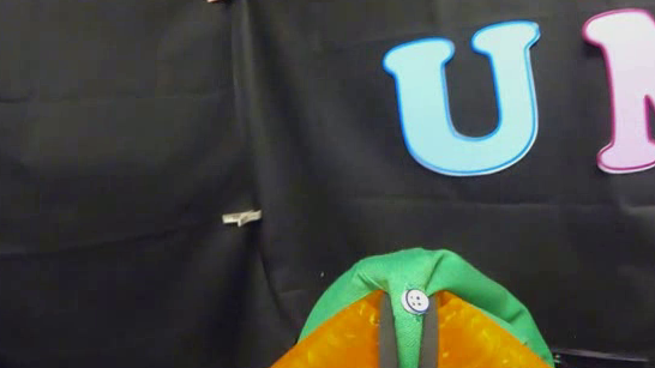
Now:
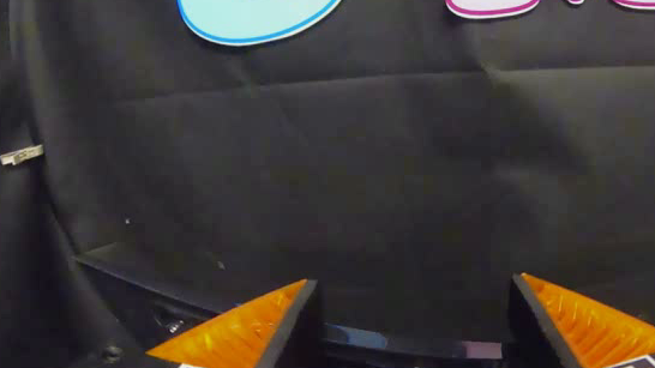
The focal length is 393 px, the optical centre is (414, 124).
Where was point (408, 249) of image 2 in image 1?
[550, 319]
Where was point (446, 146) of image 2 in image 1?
[588, 253]
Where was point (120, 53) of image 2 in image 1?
[349, 161]
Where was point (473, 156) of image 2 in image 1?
[605, 260]
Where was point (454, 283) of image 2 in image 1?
[575, 344]
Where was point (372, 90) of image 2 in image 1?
[544, 214]
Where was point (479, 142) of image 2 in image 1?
[610, 251]
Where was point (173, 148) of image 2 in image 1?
[389, 234]
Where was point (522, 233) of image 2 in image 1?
[629, 313]
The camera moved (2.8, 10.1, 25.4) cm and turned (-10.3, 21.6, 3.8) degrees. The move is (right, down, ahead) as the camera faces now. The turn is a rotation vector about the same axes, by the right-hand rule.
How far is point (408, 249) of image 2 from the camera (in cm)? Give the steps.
Match in image 1: (550, 319)
Lens distortion: too large to triangulate
Estimated depth ≈ 53.4 cm
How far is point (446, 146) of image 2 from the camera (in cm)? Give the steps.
Match in image 1: (588, 253)
Lens distortion: too large to triangulate
Estimated depth ≈ 49.2 cm
